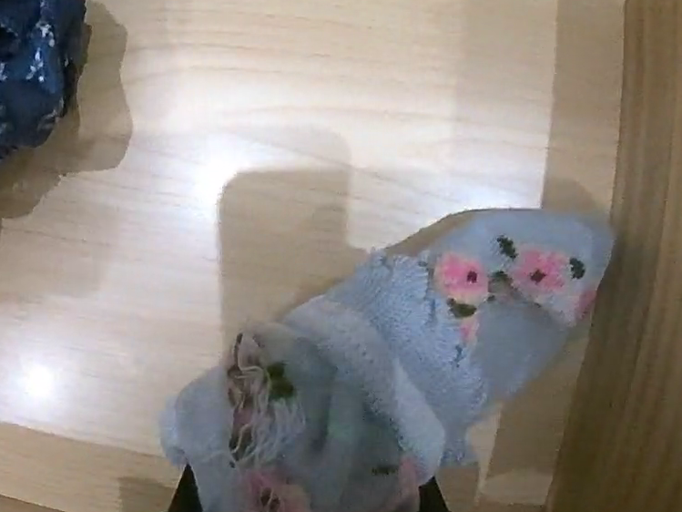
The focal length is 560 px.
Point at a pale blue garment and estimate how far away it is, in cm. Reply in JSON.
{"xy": [321, 423], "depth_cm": 8.3}
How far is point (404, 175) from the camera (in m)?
0.108
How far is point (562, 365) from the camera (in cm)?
11.8
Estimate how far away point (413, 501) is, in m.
0.085
